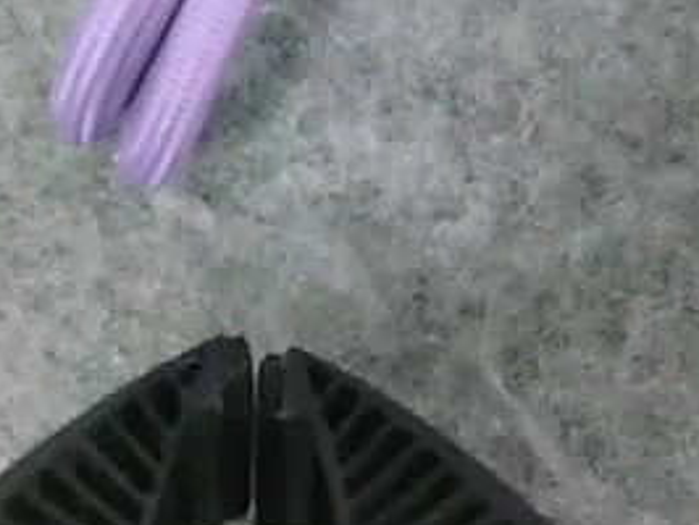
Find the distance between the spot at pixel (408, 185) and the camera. 0.14 m from the camera.
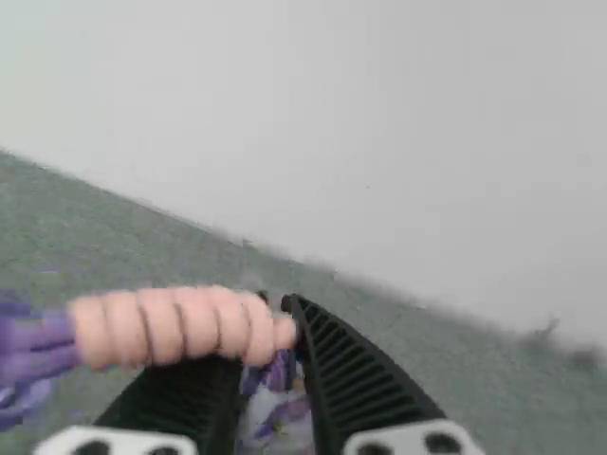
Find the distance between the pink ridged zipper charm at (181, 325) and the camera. 0.09 m from the camera.
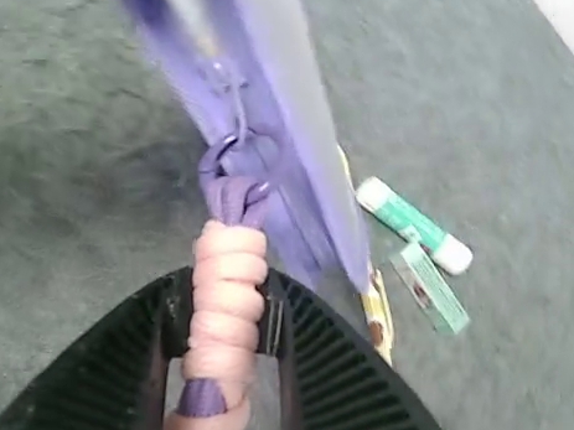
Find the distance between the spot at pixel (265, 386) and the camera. 0.30 m from the camera.
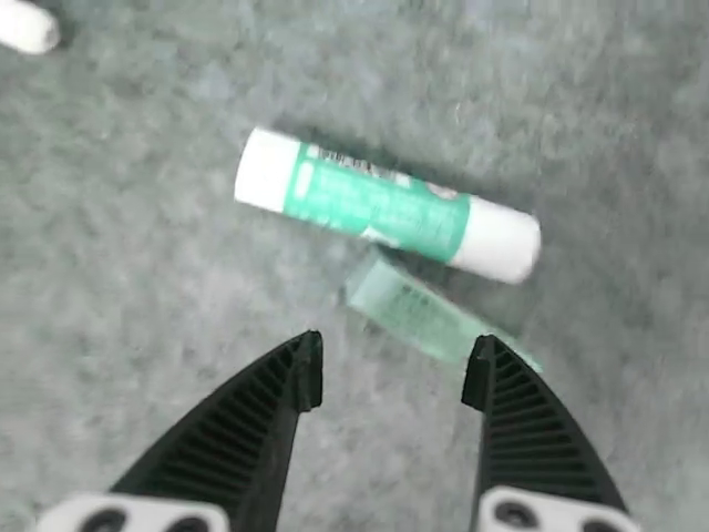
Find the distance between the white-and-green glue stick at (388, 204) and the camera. 0.12 m from the camera.
